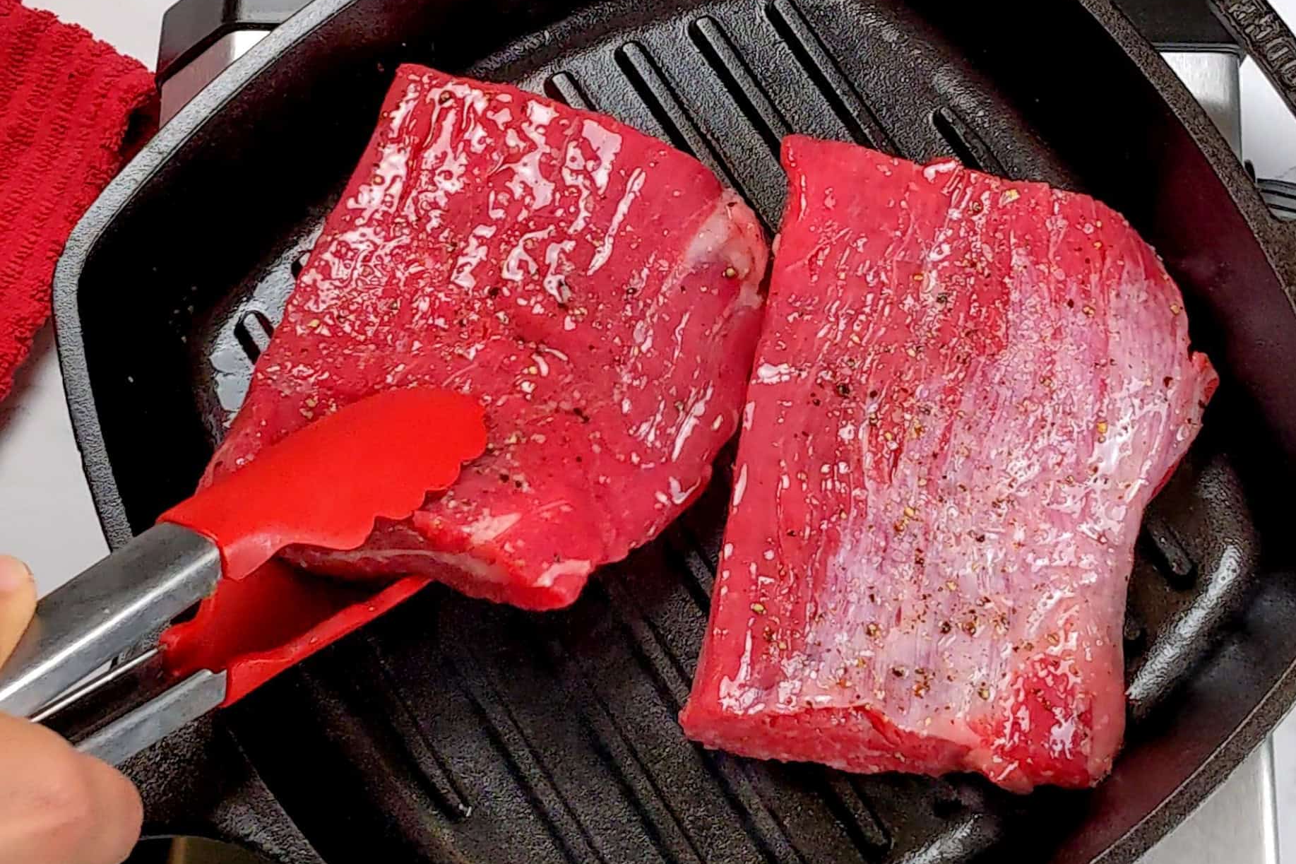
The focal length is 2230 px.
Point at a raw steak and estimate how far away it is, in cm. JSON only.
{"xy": [943, 473], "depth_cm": 53.2}
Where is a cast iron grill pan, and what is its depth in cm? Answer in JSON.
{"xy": [573, 716], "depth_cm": 55.7}
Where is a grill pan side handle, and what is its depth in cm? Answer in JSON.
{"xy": [1273, 58], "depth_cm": 52.7}
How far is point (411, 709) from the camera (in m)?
0.56
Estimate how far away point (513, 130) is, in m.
0.55
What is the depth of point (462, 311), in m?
0.54
